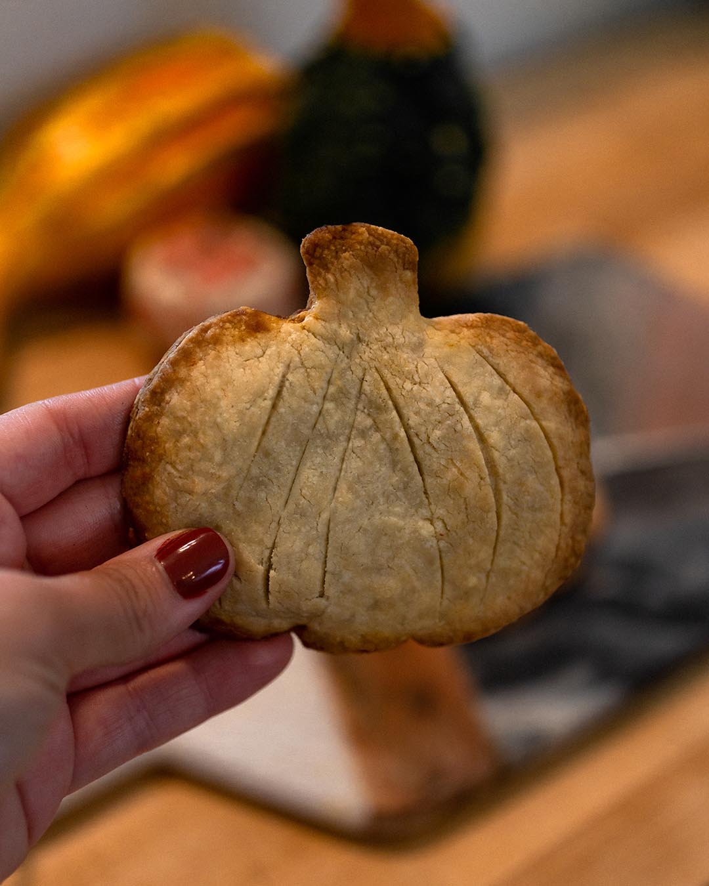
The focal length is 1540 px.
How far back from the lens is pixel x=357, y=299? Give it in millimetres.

325

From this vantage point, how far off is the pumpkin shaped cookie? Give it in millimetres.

326

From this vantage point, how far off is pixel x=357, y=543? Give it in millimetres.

328

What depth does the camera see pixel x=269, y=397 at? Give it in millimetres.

322

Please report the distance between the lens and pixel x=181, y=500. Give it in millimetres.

324

